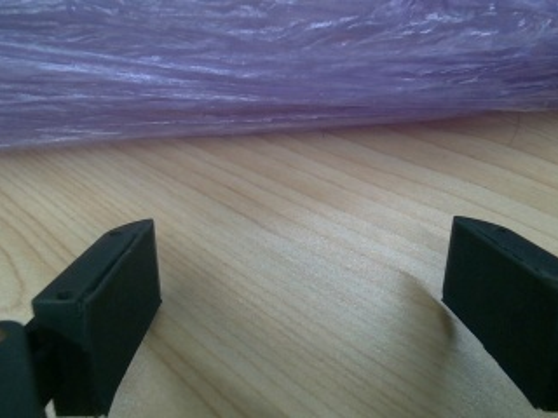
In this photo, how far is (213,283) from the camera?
108 millimetres

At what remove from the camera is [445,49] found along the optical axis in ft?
0.367

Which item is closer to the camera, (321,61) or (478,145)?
(321,61)

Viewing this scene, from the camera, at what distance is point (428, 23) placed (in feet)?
0.363

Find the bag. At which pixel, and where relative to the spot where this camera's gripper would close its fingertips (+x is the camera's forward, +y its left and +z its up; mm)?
(248,70), offset (-1, 14, 47)

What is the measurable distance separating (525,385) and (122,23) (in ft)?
0.428

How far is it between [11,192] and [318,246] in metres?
0.100

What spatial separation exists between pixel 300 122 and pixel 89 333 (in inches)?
3.49

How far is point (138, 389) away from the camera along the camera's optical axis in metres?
0.092

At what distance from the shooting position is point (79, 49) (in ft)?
0.351

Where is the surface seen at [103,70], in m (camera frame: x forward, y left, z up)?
(0.107, 0.050, 0.040)

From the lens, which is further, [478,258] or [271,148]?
[271,148]

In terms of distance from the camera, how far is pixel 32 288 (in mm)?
104

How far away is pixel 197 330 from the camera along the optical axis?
10.0 centimetres

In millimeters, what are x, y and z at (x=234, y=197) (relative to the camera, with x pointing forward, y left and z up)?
(122, 14, 4)

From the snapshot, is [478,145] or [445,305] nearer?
[445,305]

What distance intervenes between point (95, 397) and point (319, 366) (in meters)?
0.056

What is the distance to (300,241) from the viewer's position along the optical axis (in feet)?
0.378
